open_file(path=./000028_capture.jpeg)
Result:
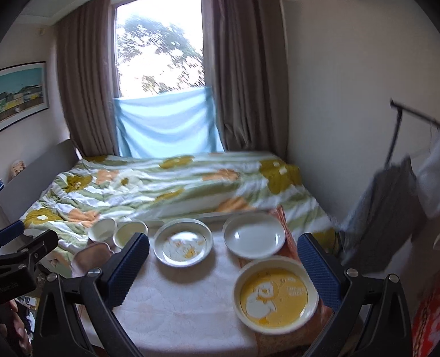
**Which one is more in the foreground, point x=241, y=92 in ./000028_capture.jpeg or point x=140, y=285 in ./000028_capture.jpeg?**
point x=140, y=285 in ./000028_capture.jpeg

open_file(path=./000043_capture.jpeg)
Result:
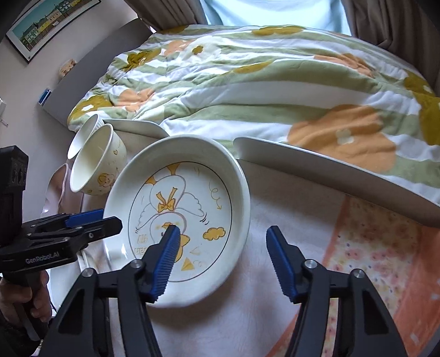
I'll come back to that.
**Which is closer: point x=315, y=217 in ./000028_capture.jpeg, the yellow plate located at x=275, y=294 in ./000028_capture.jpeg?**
the yellow plate located at x=275, y=294 in ./000028_capture.jpeg

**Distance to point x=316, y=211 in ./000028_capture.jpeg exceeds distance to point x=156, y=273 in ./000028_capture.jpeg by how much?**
36.2 cm

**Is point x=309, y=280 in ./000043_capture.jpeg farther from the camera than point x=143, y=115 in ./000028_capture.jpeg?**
no

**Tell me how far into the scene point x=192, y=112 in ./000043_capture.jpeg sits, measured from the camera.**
53.7 cm

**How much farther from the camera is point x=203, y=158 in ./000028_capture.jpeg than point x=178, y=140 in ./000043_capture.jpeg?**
113.6 cm

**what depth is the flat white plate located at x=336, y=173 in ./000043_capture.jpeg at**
11.6 cm

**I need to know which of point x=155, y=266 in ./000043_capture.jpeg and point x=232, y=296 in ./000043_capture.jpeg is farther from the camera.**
point x=232, y=296 in ./000043_capture.jpeg

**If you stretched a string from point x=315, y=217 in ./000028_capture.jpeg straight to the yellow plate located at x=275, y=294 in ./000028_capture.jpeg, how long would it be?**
52.0 cm

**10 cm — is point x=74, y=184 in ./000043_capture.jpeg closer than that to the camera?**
no

